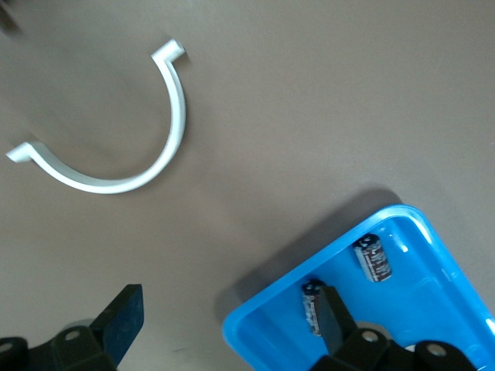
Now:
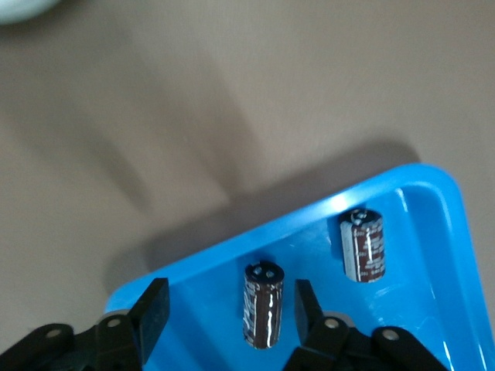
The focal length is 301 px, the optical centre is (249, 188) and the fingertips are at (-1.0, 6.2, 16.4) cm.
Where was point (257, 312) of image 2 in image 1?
[316, 313]
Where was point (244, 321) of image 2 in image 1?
[308, 321]
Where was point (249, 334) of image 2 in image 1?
[313, 328]
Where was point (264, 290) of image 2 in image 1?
[317, 298]
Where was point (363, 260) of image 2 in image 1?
[374, 268]
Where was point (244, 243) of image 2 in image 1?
[298, 274]
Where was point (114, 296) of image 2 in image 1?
[225, 323]
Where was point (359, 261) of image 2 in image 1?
[372, 269]
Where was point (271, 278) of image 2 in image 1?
[319, 290]
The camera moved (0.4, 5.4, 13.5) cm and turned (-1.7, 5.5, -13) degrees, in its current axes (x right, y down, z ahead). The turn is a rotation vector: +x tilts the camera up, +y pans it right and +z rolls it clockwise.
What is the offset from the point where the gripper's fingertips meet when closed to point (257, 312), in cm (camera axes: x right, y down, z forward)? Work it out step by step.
Same point in image 1: (316, 313)
Lens distortion: small
With the camera's turn undone = (316, 313) rotated by (1.7, -5.5, 13) degrees = (258, 310)
Shift in y = 310 - 312 = -2 px, too small to triangulate
Estimated depth ≈ 21.9 cm
Right of the camera = (x - centre x) * depth / focal length = (257 - 249) * 21.9 / 301 = 0.6 cm
Down from the camera = (y - centre y) * depth / focal length = (312 - 188) * 21.9 / 301 = 9.0 cm
Offset = (right, down, depth) - fingertips = (0.6, 9.0, 21.9) - (-1.0, 6.2, 16.4) = (1.6, 2.8, 5.5) cm
Would closing now pinch that exact spot? no
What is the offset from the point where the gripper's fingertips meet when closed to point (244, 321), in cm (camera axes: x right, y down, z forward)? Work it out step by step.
Same point in image 1: (308, 321)
Lens distortion: small
With the camera's turn undone = (308, 321) rotated by (1.7, -5.5, 13) degrees = (249, 316)
Shift in x = 249 - 244 = 5 px, too small to triangulate
Estimated depth ≈ 23.1 cm
Right of the camera = (x - centre x) * depth / focal length = (244 - 249) * 23.1 / 301 = -0.4 cm
Down from the camera = (y - centre y) * depth / focal length = (321 - 188) * 23.1 / 301 = 10.2 cm
Offset = (right, down, depth) - fingertips = (-0.4, 10.2, 23.1) - (-1.0, 6.2, 16.4) = (0.6, 4.0, 6.7) cm
Would closing now pinch that exact spot? no
